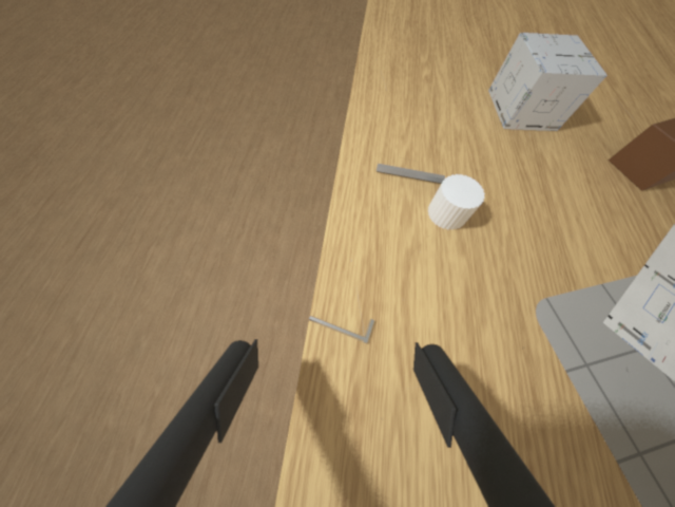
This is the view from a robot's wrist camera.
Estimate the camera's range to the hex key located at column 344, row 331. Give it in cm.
16.6 cm
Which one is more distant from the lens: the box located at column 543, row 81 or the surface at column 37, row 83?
the surface at column 37, row 83
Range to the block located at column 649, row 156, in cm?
22.1 cm
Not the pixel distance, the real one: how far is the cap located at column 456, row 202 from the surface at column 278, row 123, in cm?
135.9 cm
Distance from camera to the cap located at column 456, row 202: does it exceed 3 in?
yes
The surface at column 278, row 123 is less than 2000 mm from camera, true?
yes
